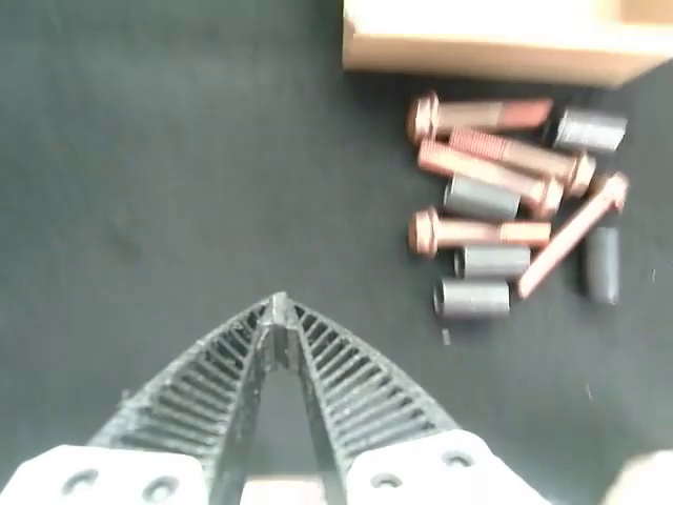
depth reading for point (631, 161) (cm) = 23.8
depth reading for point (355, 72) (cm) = 22.3
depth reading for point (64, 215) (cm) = 21.2
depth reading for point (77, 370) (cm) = 21.8
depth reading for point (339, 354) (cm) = 10.3
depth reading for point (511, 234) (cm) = 22.3
